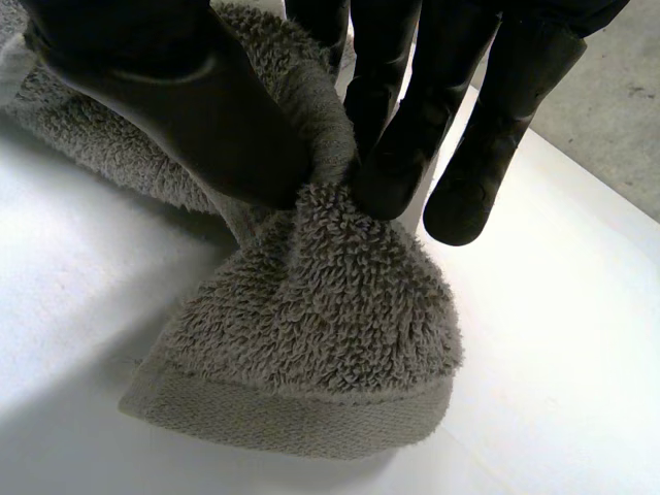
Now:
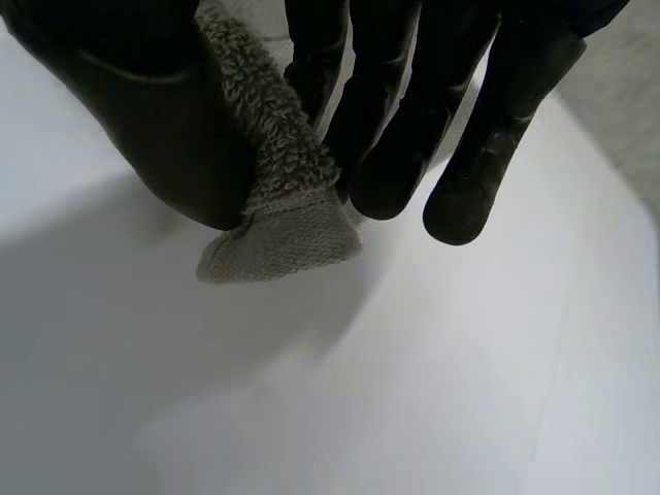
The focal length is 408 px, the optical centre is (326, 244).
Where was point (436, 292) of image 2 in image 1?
[519, 447]
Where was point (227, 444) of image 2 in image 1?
out of view
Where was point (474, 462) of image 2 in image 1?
out of view
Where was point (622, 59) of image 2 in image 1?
[629, 110]
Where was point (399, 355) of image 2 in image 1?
out of view
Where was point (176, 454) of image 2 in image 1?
out of view
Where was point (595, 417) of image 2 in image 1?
out of view
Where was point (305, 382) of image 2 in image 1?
out of view
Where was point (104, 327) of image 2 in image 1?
out of view
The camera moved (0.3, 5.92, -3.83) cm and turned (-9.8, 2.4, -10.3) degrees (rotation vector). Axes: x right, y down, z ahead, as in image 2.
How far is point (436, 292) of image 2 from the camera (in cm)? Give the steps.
Match in image 1: (519, 447)
Lens distortion: small
Corrected for the turn = (519, 447) rotated by (9.8, -2.4, 10.3) degrees = (456, 390)
Parallax in y = 390 − 292 = 98 px
Pixels from centre = 390 − 244 = 146 px
Depth = (focal length × move down − pixels from centre × move ahead) / parallax = (408 × 5.92 − 146 × (-3.83)) / 98 = (2415.36 − (-559.18)) / 98 = 2974.54 / 98 = 30.4 cm
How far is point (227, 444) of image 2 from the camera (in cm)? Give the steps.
Match in image 1: out of view, so can't triangulate
Depth by eye ≈ 19.6 cm
